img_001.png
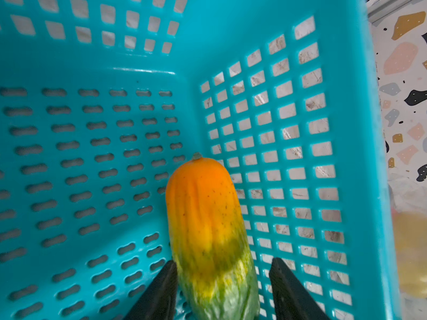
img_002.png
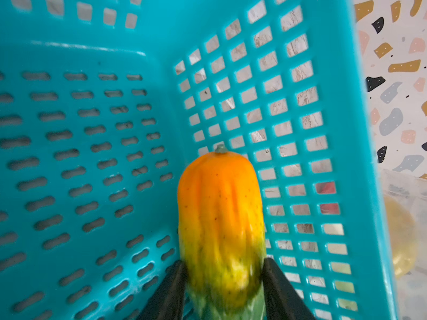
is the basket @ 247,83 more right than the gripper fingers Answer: yes
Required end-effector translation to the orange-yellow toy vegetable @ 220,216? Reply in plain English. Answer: Roughly 0.0 in left, 1.4 in up and 0.0 in forward.
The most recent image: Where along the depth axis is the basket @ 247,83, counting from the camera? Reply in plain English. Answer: It's 4.0 in away.
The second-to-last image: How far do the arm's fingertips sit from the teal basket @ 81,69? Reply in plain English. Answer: About 5.2 in from the teal basket @ 81,69.
